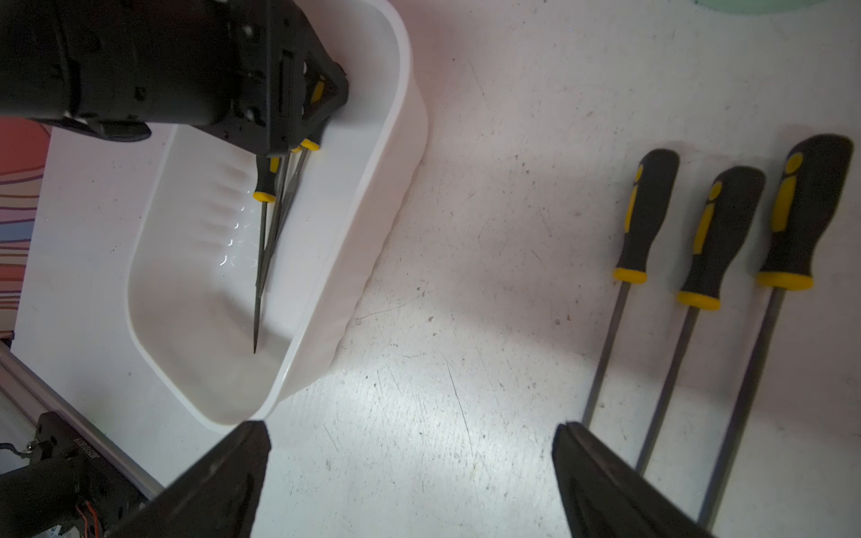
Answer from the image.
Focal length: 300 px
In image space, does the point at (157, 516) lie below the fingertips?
yes
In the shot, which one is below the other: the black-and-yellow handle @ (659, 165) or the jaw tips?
the jaw tips
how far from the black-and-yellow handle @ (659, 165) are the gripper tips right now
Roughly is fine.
16 cm
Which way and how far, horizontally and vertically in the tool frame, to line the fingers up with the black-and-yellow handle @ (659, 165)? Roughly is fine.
12 cm right; 6 cm up
